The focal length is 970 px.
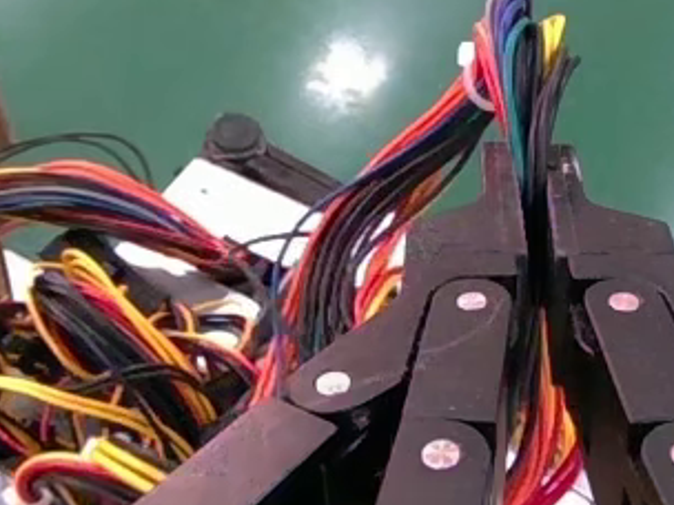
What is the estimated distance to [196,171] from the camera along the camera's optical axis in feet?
1.363

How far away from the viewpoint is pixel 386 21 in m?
1.884

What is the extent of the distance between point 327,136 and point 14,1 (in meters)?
0.610

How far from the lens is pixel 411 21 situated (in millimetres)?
1895

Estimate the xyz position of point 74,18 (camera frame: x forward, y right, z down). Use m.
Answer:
(1.766, -0.462, -0.419)

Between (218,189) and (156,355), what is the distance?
0.405 feet

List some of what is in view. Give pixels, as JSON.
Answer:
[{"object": "wires", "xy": [517, 58]}]

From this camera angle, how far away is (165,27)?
1789 millimetres

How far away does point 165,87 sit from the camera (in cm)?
170.9

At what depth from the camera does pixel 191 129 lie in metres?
1.667

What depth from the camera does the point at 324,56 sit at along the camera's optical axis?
5.916 feet

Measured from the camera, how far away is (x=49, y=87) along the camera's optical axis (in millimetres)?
1673

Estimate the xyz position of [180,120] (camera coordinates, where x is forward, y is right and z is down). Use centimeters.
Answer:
(167.2, -25.9, -22.5)
